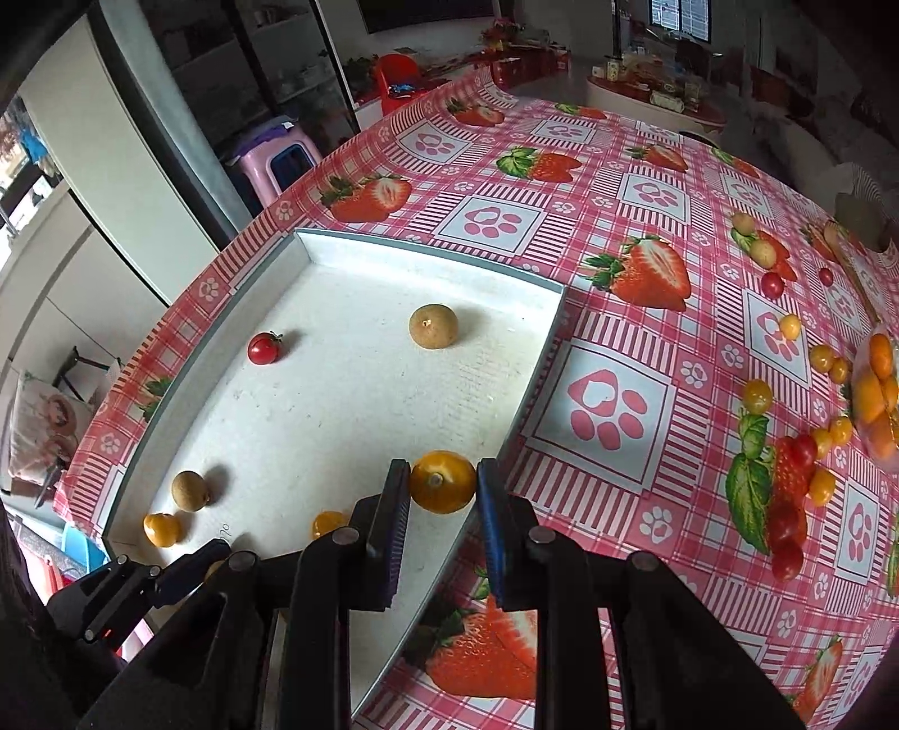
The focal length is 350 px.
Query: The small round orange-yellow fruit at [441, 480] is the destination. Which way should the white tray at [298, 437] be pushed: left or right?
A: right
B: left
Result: A: right
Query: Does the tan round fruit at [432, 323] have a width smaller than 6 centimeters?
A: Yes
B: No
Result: A: Yes
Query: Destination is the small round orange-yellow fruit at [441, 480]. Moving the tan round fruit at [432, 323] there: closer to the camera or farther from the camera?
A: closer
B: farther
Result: A: closer
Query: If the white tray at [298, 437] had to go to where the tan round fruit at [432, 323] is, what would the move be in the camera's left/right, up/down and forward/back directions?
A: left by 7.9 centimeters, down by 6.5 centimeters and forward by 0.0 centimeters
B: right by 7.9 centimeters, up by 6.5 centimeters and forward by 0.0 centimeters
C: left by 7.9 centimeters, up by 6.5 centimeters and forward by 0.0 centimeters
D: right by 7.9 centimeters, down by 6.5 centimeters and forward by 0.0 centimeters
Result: B: right by 7.9 centimeters, up by 6.5 centimeters and forward by 0.0 centimeters
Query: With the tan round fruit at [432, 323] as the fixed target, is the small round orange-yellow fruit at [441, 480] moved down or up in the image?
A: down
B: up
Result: B: up
